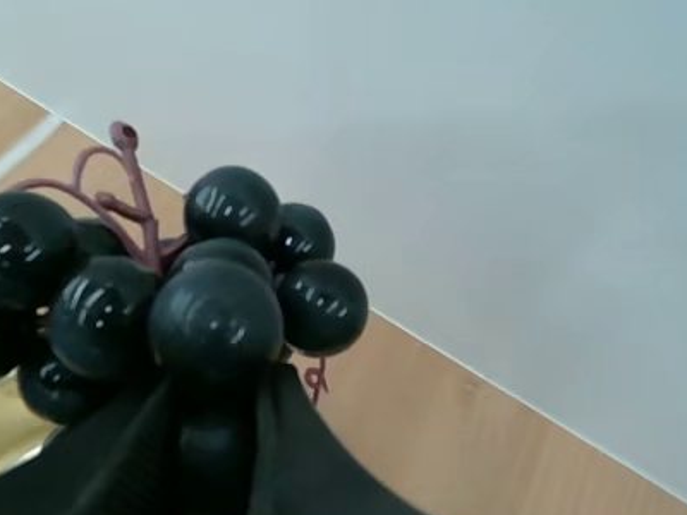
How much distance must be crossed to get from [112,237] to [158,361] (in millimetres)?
36

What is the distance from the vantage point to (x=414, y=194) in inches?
12.20

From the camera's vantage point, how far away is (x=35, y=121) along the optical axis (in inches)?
18.35

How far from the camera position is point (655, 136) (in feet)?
0.722

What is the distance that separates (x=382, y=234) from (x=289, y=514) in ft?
0.950

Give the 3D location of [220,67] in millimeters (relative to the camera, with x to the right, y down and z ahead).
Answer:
(-60, -93, 318)

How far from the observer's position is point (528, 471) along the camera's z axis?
38.0cm

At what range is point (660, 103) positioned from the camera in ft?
0.688

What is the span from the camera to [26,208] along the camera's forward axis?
0.378 feet

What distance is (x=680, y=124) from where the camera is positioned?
21.2 cm

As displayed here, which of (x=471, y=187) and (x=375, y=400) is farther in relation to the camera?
(x=375, y=400)

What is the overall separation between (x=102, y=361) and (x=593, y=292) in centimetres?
23.6

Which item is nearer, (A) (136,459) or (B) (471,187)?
(A) (136,459)

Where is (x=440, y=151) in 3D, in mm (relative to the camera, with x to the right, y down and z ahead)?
(40, -44, 279)

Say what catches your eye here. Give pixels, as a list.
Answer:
- grapes (157, 292)

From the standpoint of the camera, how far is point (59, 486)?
6.9cm

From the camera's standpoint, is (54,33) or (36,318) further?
(54,33)

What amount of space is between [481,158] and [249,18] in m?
0.116
